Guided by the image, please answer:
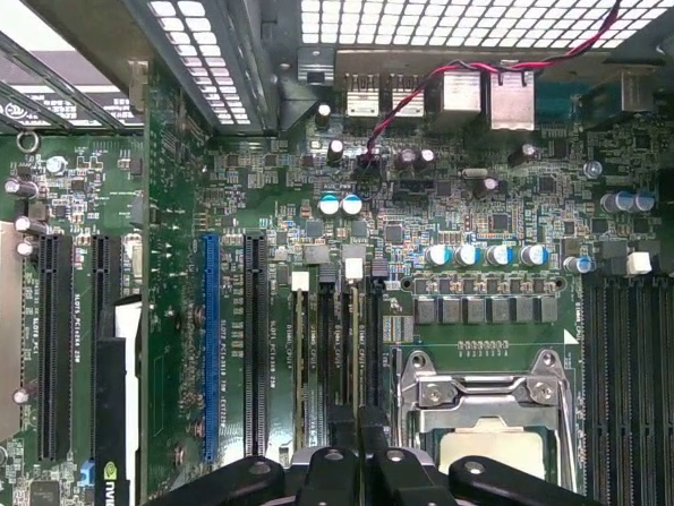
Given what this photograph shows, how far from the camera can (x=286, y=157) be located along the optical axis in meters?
0.19

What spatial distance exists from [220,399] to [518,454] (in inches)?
4.88

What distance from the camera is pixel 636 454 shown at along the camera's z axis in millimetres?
191

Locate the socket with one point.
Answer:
(481,400)

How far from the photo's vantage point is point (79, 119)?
17.2 cm

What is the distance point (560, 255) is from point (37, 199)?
223 millimetres

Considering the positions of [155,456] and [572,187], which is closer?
[155,456]

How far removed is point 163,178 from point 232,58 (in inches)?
1.51

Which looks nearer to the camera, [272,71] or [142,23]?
[142,23]

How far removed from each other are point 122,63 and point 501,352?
0.17 metres

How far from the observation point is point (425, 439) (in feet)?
0.60

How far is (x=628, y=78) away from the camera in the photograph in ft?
0.57

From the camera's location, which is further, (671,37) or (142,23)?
(671,37)

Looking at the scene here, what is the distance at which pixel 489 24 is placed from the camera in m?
0.14

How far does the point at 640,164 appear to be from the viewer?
199 mm

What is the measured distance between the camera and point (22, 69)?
133 mm

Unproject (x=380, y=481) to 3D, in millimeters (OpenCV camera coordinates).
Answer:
(10, 54, 105)

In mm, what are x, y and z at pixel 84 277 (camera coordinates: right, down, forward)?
(-105, 10, 183)
